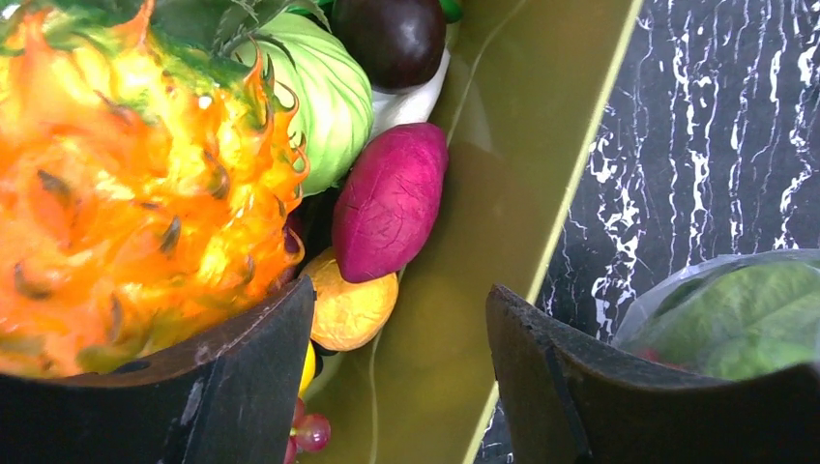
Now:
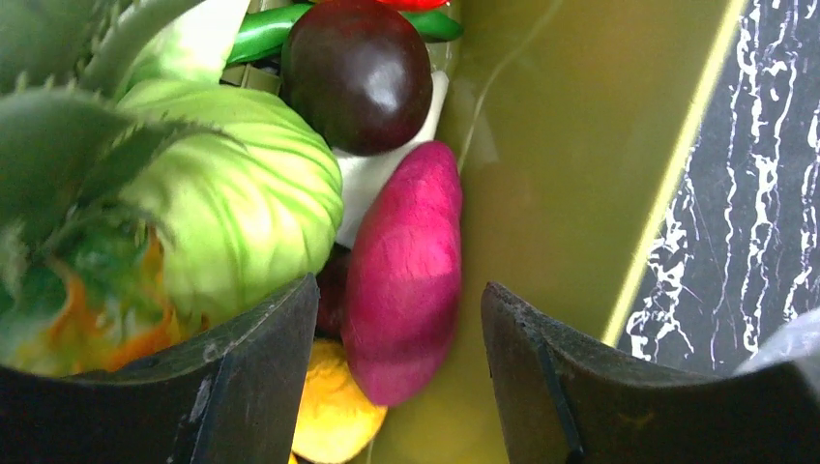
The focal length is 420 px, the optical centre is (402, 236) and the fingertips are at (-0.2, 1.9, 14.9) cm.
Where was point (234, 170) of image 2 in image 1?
[307, 62]
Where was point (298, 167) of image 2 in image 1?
[348, 74]
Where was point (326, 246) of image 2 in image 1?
[362, 142]
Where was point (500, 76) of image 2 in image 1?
[487, 52]
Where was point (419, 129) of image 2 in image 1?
[430, 77]
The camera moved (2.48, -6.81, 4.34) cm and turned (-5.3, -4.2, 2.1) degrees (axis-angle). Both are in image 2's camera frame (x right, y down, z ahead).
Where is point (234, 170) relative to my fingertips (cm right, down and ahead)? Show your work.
In image 1: (307, 62)
Lens distortion: small
Corrected for the turn = (307, 62) rotated by (5.3, 4.2, -2.1) degrees = (328, 21)
Disparity in y = 21 - 170 = -149 px
Pixels from centre = 21 - 236 = -215 px
Depth = (focal length * move down - pixels from centre * move ahead) / disparity = (420 * (-6.81) - (-215) * 4.34) / (-149) = (-2860.2 - (-933.1)) / (-149) = -1927.1 / (-149) = 12.9 cm
Right of the camera = (x - centre x) * depth / focal length = (234 - 402) * 12.9 / 420 = -5.2 cm
Down from the camera = (y - centre y) * depth / focal length = (170 - 236) * 12.9 / 420 = -2.0 cm
Offset = (right, down, depth) - fingertips = (-5.2, -2.0, 12.9) - (-0.2, 1.9, 14.9) = (-5.0, -3.9, -2.0) cm
If I closed now, would that point be between the fingertips? no
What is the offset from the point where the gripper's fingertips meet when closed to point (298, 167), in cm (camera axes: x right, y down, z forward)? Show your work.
In image 1: (348, 74)
Lens distortion: small
Corrected for the turn = (348, 74) rotated by (5.3, 4.2, -2.1) degrees = (371, 31)
Disparity in y = 31 - 167 = -136 px
Pixels from centre = 31 - 236 = -205 px
Depth = (focal length * move down - pixels from centre * move ahead) / disparity = (420 * (-6.81) - (-205) * 4.34) / (-136) = (-2860.2 - (-889.7)) / (-136) = -1970.5 / (-136) = 14.5 cm
Right of the camera = (x - centre x) * depth / focal length = (298 - 402) * 14.5 / 420 = -3.6 cm
Down from the camera = (y - centre y) * depth / focal length = (167 - 236) * 14.5 / 420 = -2.4 cm
Offset = (right, down, depth) - fingertips = (-3.6, -2.4, 14.5) - (-0.2, 1.9, 14.9) = (-3.4, -4.3, -0.4) cm
If I closed now, would that point be between the fingertips? no
